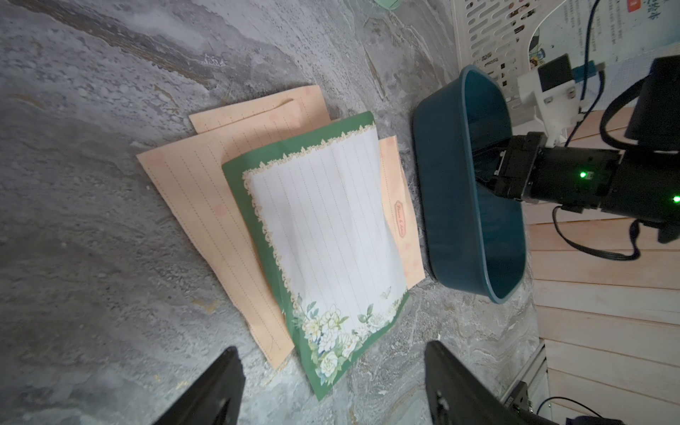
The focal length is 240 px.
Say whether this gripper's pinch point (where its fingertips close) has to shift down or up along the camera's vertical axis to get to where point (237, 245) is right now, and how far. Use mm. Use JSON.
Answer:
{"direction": "up", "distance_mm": 35}

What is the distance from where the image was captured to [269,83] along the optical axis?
0.569ft

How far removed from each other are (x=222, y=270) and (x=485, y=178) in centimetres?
30.7

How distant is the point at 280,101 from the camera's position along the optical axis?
16.8 centimetres

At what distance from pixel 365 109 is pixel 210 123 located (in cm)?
14.9

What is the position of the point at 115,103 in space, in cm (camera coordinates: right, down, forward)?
(-10.9, -5.4, 11.9)

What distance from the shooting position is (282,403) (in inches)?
6.20

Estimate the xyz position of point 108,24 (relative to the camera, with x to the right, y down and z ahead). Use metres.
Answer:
(-0.114, -0.091, 0.120)

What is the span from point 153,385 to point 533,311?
2.404 feet

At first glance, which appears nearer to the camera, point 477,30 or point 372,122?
point 372,122

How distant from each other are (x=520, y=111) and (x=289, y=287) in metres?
0.39

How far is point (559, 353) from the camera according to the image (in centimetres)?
58.7

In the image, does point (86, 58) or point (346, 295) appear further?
point (346, 295)

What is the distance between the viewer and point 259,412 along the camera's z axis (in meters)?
0.15

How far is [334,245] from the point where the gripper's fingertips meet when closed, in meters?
0.08

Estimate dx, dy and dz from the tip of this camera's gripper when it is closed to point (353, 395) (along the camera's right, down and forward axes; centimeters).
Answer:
(1.6, 8.8, 10.3)

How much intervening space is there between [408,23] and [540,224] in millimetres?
578

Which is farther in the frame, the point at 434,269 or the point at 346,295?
the point at 434,269

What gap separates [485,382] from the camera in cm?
36.5

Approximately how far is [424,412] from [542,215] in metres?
0.58

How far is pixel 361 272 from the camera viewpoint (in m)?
0.18

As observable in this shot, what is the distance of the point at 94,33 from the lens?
0.12m

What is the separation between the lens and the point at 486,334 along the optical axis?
0.38 meters

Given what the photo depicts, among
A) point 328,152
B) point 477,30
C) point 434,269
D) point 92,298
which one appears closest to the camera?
point 92,298

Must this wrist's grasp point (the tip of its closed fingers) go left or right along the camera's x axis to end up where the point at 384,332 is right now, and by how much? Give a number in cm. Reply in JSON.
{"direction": "right", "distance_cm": 4.5}

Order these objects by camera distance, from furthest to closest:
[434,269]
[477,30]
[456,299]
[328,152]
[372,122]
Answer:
1. [477,30]
2. [456,299]
3. [434,269]
4. [372,122]
5. [328,152]

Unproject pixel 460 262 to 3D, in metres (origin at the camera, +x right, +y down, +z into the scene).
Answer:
(0.133, 0.045, 0.250)
